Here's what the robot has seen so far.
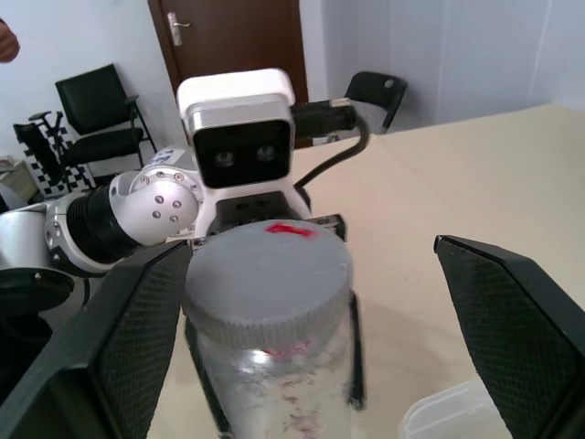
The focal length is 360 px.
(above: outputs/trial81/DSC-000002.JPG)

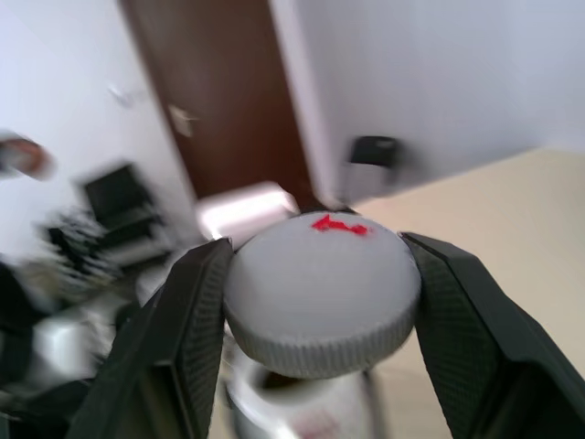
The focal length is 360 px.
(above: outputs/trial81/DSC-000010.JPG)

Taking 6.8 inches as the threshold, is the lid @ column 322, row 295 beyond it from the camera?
no

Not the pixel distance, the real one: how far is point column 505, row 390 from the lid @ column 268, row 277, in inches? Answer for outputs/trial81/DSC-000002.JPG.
2.3

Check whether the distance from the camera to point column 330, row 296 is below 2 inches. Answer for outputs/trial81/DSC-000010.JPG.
no

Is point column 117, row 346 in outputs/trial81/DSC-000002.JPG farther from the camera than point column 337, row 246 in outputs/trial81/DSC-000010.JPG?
no

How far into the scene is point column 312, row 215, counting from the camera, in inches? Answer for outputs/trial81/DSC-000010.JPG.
4.3

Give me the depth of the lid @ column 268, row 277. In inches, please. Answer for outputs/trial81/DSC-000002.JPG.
3.9

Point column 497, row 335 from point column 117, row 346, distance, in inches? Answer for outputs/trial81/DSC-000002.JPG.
2.9

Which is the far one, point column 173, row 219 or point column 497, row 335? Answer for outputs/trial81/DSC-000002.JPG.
point column 173, row 219

